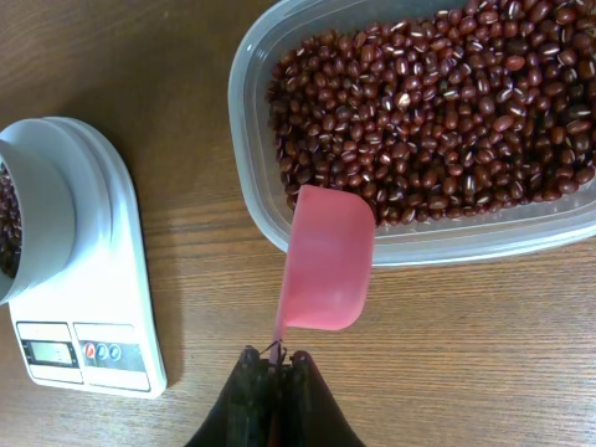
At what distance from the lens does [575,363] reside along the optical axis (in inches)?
8.09

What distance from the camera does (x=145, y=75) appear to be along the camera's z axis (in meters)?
0.292

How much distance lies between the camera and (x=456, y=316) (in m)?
0.225

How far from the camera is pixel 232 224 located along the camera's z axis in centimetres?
27.5

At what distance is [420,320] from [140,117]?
24.0cm

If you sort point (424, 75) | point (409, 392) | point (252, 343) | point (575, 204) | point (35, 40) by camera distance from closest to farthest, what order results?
point (575, 204), point (424, 75), point (409, 392), point (252, 343), point (35, 40)

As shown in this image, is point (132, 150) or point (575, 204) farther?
point (132, 150)

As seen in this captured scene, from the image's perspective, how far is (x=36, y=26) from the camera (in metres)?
0.332

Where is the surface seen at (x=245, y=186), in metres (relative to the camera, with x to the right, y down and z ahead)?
(-0.024, -0.017, 0.183)

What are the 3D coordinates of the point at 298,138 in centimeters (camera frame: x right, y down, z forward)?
(0.0, -4.1, 19.4)

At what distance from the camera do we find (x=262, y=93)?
19.0cm

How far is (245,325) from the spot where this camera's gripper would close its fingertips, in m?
0.190

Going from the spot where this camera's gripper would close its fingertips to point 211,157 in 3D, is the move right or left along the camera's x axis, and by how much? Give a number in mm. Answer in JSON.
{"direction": "left", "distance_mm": 56}

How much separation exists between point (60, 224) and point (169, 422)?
17.5 centimetres

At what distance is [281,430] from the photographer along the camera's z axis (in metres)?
0.062

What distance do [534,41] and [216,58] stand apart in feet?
0.609

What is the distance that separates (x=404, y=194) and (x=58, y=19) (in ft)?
1.050

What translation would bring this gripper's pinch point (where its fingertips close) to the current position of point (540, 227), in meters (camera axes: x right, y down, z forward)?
(0.088, -0.033, 0.047)

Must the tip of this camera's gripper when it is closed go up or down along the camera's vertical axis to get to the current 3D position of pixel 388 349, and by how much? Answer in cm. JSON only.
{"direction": "down", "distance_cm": 4.0}

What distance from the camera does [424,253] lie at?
157 mm

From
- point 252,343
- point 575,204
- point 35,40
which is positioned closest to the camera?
point 575,204

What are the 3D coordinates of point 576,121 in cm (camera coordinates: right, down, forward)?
(11.1, -4.1, 16.3)

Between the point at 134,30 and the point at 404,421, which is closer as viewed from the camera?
the point at 404,421

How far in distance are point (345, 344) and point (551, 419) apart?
11.2 centimetres

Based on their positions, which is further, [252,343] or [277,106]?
[252,343]

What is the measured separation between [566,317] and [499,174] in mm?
89

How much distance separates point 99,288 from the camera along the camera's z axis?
295mm
